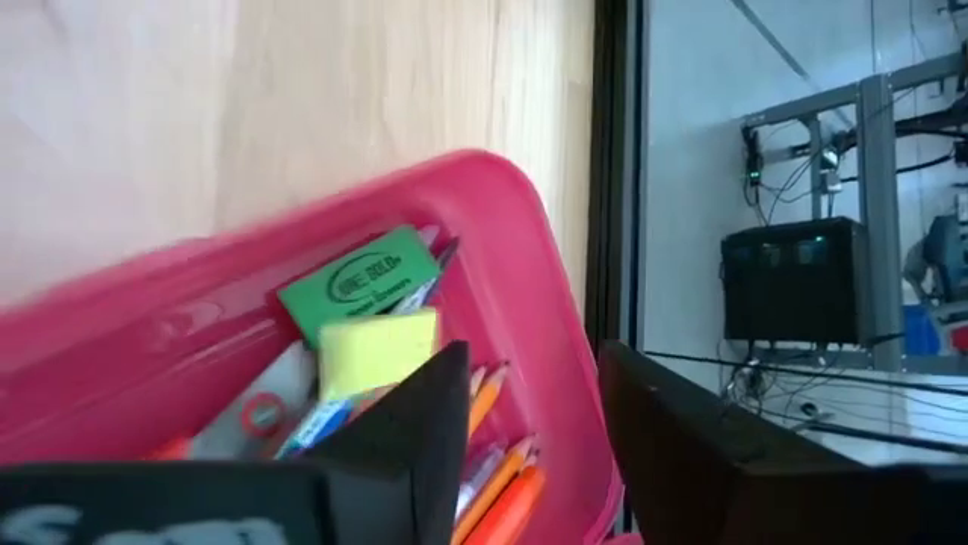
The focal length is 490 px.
Annotating this image, I draw a line starting at the gripper and ending at the yellow eraser at (x=374, y=348). Does it head right or left?
left

If the gripper moved left, as seen from its wrist camera, would that carry it toward the green eraser at (x=360, y=282)?
yes

